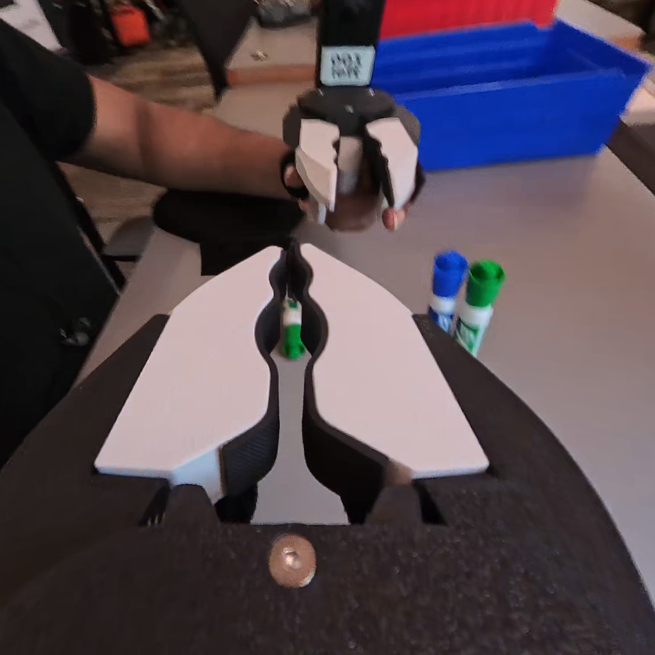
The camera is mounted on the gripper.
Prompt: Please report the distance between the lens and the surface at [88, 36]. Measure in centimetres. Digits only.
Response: 322.4

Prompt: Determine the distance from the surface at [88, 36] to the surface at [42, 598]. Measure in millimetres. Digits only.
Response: 4689

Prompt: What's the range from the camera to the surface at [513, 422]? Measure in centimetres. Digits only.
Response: 7.7

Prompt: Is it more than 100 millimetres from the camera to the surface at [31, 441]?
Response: nope

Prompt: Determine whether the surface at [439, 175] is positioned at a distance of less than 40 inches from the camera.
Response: yep

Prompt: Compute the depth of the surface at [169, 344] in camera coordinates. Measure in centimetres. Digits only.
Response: 8.6

